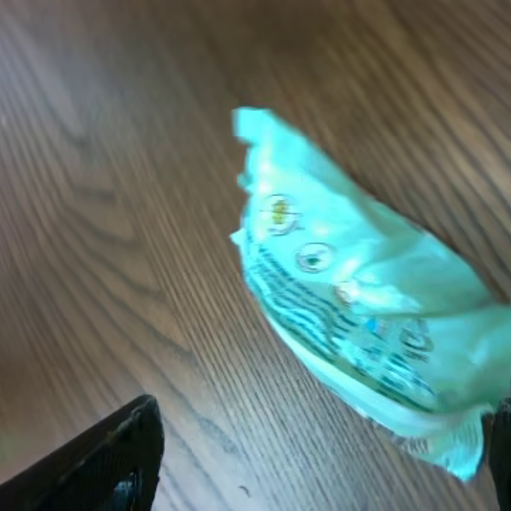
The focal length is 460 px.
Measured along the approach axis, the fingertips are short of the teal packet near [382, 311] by 5 cm.
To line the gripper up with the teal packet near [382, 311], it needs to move 2 cm to the right.
